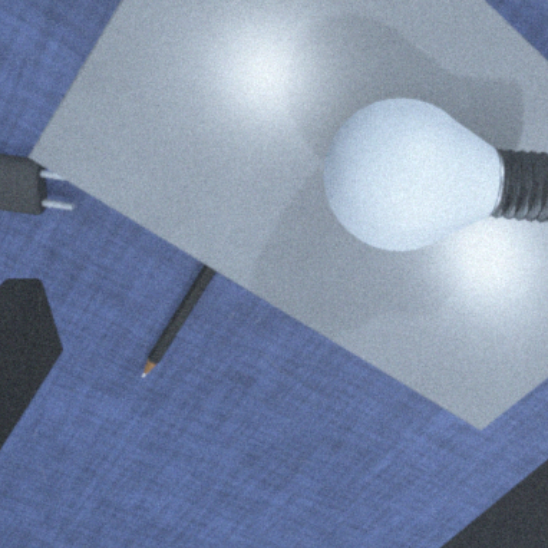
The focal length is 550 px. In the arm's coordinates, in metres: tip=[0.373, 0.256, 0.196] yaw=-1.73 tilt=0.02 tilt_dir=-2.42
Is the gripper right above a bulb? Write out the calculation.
Bulb: at (432, 177)
Where the gripper would land: (323, 109)
Offset right in the image: about 0.033 m
Offset up in the image: about -0.007 m
Image right, in the arm's axes = (cos(yaw), sin(yaw)) = (cos(-1.73), sin(-1.73)) = (-0.159, -0.987)
Image up, in the arm's axes = (-sin(yaw), cos(yaw)) = (0.987, -0.159)
Move = offset right * image right + offset up * image up = 0.033 * (-0.159, -0.987) + (-0.007) * (0.987, -0.159) = (-0.012, -0.031) m
New position = tip + move = (0.373, 0.256) + (-0.012, -0.031) = (0.361, 0.225) m
Distance to move = sqrt((-0.012)^2 + (-0.031)^2) = 0.033 m
Lined up (within 0.02 m)? 0.033 >= 0.02, so no
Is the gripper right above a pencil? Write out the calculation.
Pencil: at (180, 317)
Where the gripper would land: (323, 109)
Offset right in the image: about -0.099 m
Offset up in the image: about -0.167 m
Image right, in the arm's axes = (cos(yaw), sin(yaw)) = (cos(-1.73), sin(-1.73)) = (-0.159, -0.987)
Image up, in the arm's axes = (-sin(yaw), cos(yaw)) = (0.987, -0.159)
Move = offset right * image right + offset up * image up = -0.099 * (-0.159, -0.987) + (-0.167) * (0.987, -0.159) = (-0.149, 0.124) m
New position = tip + move = (0.373, 0.256) + (-0.149, 0.124) = (0.224, 0.380) m
Distance to move = sqrt((-0.149)^2 + 0.124^2) = 0.194 m
Lined up (within 0.02 m)? 0.194 >= 0.02, so no
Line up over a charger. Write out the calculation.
Charger: at (2, 182)
Where the gripper would land: (323, 109)
Offset right in the image: about -0.182 m
Offset up in the image: about -0.063 m
Image right, in the arm's axes = (cos(yaw), sin(yaw)) = (cos(-1.73), sin(-1.73)) = (-0.159, -0.987)
Image up, in the arm's axes = (-sin(yaw), cos(yaw)) = (0.987, -0.159)
Move = offset right * image right + offset up * image up = -0.182 * (-0.159, -0.987) + (-0.063) * (0.987, -0.159) = (-0.033, 0.190) m
New position = tip + move = (0.373, 0.256) + (-0.033, 0.190) = (0.340, 0.446) m
Distance to move = sqrt((-0.033)^2 + 0.190^2) = 0.193 m
Already lined up (within 0.02 m)? 0.193 >= 0.02, so no
